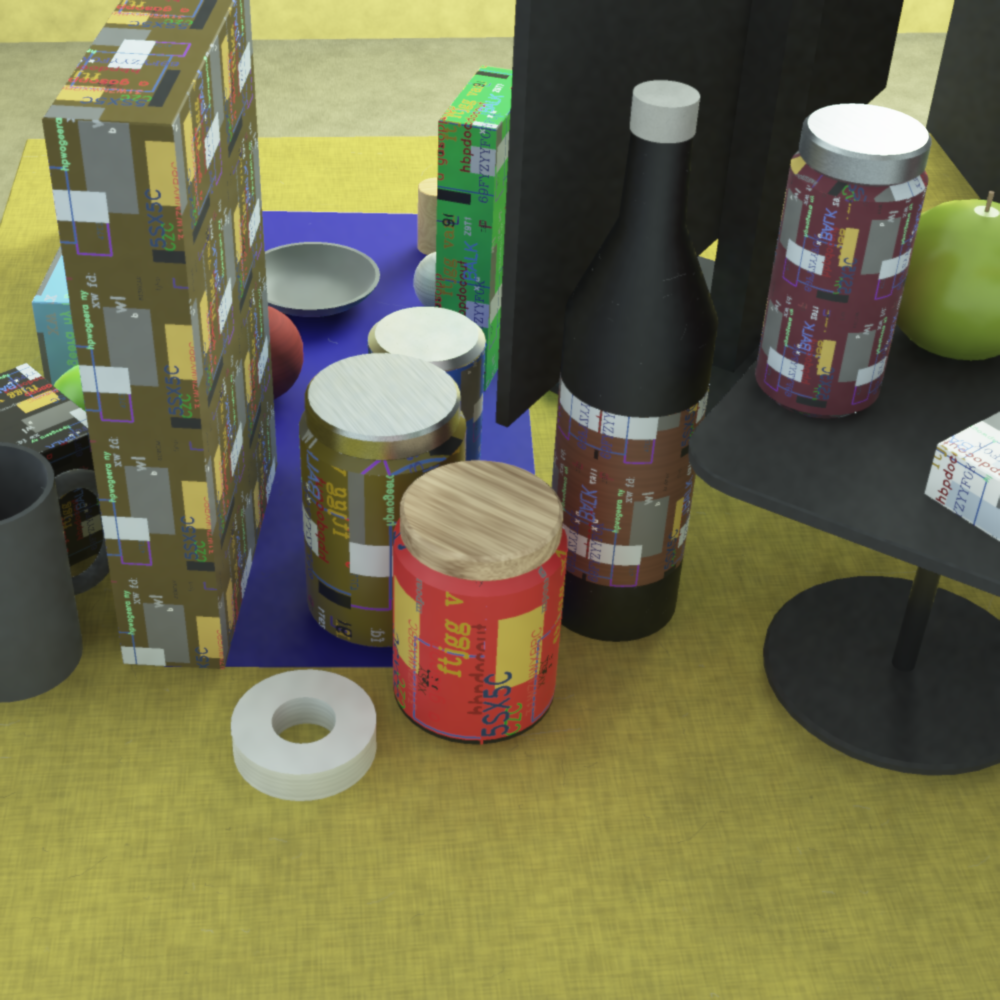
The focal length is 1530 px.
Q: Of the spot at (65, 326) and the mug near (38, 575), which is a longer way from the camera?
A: The spot at (65, 326).
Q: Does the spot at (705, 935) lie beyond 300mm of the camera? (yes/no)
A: Yes.
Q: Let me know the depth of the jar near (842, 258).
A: 675mm.
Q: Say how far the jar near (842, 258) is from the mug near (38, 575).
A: 413mm.
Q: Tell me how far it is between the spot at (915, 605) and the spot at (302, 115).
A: 2823mm.
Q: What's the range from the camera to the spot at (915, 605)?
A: 798mm.
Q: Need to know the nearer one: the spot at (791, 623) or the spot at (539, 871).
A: The spot at (539, 871).
